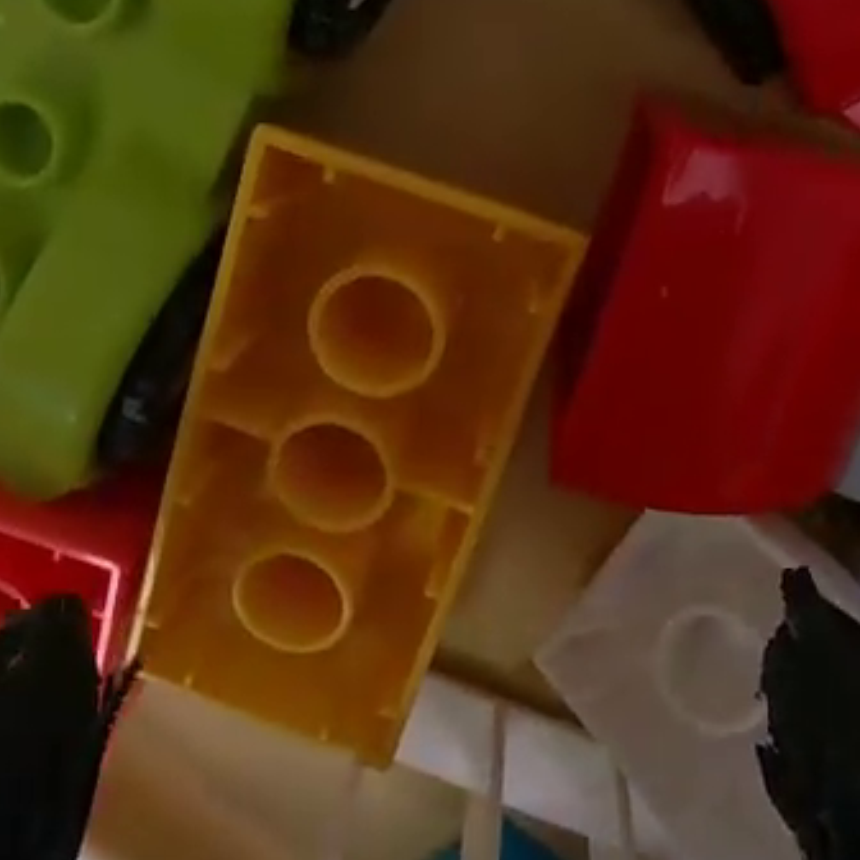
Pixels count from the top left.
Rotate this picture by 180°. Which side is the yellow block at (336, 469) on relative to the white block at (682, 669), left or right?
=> right
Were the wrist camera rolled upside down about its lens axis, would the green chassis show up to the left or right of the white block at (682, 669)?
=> right
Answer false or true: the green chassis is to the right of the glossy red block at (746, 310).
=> false
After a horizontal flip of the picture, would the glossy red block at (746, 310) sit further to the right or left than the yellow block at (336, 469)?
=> left
